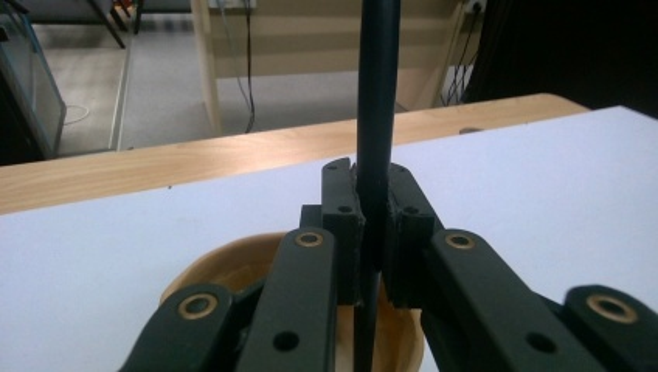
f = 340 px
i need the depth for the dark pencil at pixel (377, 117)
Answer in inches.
3.2
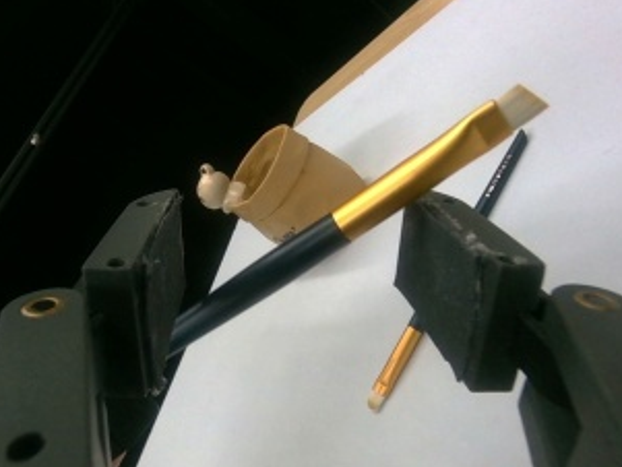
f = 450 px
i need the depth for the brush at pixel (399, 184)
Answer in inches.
3.0
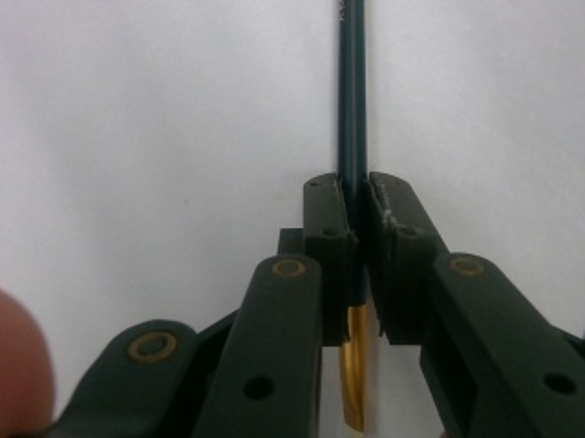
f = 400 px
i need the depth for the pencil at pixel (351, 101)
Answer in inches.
4.0
